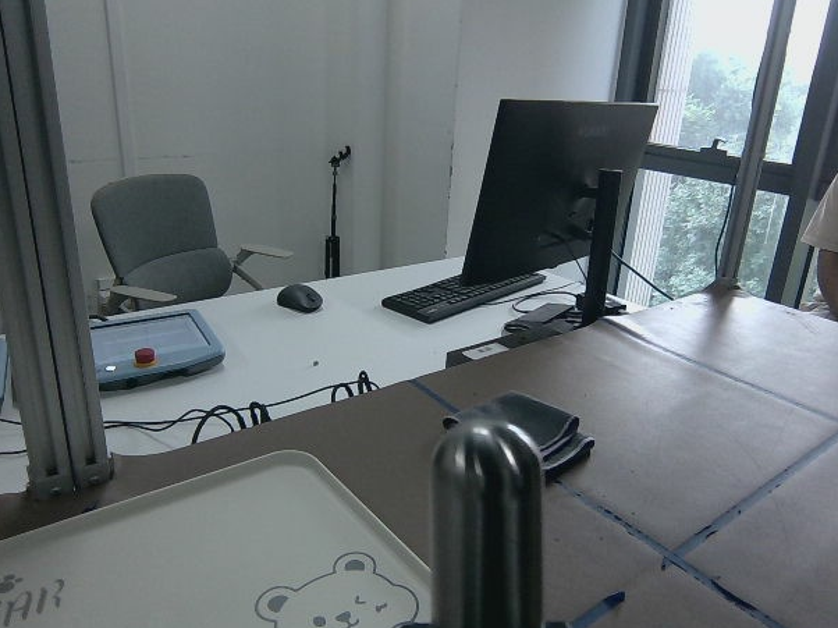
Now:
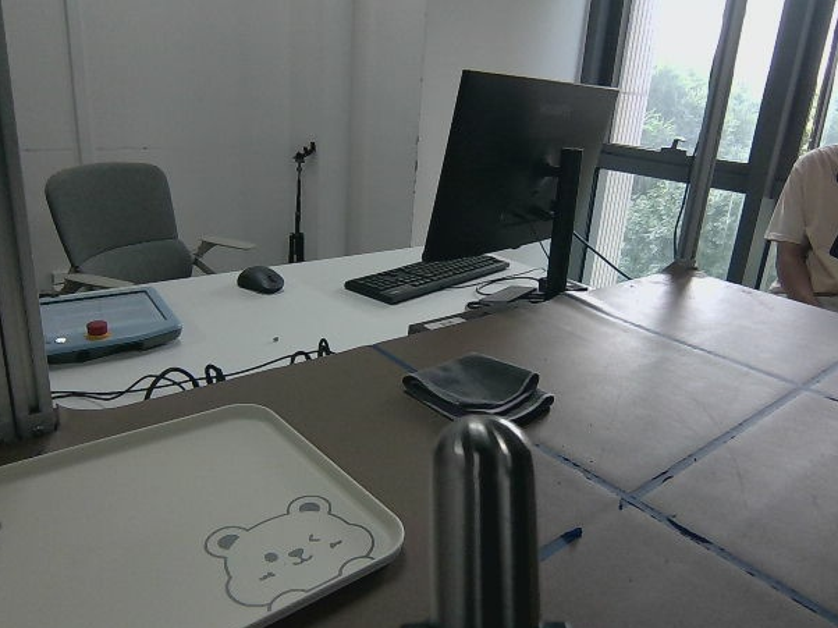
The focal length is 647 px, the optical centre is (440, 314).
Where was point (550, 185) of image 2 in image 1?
[588, 206]
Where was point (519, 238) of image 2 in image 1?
[556, 258]
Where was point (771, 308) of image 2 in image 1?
[817, 333]
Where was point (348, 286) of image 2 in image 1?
[385, 303]
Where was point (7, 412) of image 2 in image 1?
[65, 464]
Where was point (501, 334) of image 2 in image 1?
[540, 366]
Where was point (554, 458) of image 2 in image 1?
[595, 510]
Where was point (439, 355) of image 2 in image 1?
[478, 393]
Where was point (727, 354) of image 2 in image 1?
[771, 387]
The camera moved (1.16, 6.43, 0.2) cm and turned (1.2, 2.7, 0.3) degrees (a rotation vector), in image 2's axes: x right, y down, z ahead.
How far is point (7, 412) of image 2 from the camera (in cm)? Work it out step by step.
Same point in image 1: (65, 464)
Lens distortion: small
With the camera's turn undone = (65, 464) rotated by (-1.2, -2.7, -0.3) degrees = (22, 485)
Disparity in y = 485 - 412 = 73 px
Pixels from centre = 485 - 314 = 171 px
Depth = (focal length · move down - pixels from centre · move ahead) / disparity = (647 · 6.43 - 171 · 0.2) / 73 = (4160.21 - 34.2) / 73 = 4126.01 / 73 = 56.5 cm
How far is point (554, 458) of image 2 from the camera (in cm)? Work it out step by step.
Same point in image 1: (595, 510)
Lens distortion: small
With the camera's turn undone = (595, 510) rotated by (-1.2, -2.7, -0.3) degrees = (565, 522)
Disparity in y = 522 - 458 = 64 px
Pixels from centre = 522 - 314 = 208 px
Depth = (focal length · move down - pixels from centre · move ahead) / disparity = (647 · 6.43 - 208 · 0.2) / 64 = (4160.21 - 41.6) / 64 = 4118.61 / 64 = 64.4 cm
